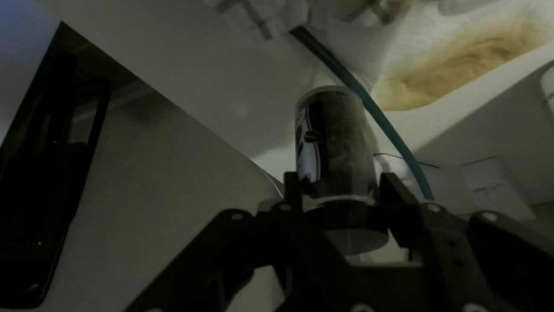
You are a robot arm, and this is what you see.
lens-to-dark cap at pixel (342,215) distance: 14.0cm
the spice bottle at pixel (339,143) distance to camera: 15.9cm
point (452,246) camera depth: 9.4cm
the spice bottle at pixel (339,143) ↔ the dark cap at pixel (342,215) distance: 3.8cm
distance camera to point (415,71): 23.6cm
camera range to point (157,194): 97.3cm
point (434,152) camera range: 35.7cm
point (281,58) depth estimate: 23.0cm
